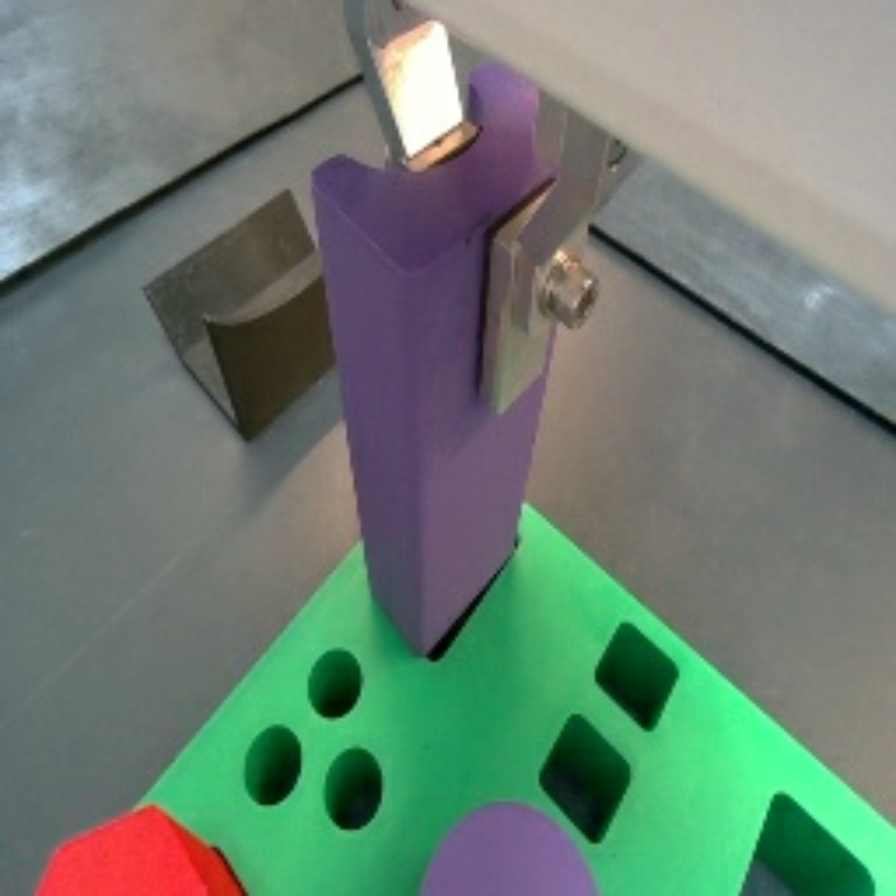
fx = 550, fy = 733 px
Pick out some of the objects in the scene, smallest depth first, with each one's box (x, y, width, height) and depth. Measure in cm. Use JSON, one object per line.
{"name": "green board with holes", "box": [147, 511, 749, 385], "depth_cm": 21.1}
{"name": "dark metal bracket", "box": [144, 192, 192, 249], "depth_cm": 39.1}

